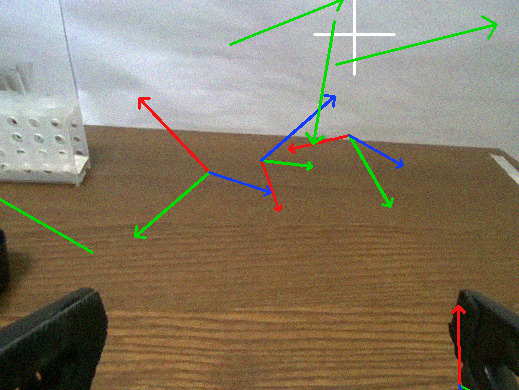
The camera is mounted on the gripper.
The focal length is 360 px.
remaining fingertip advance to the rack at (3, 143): 29.9 centimeters
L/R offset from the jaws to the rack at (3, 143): 30.8 centimeters left
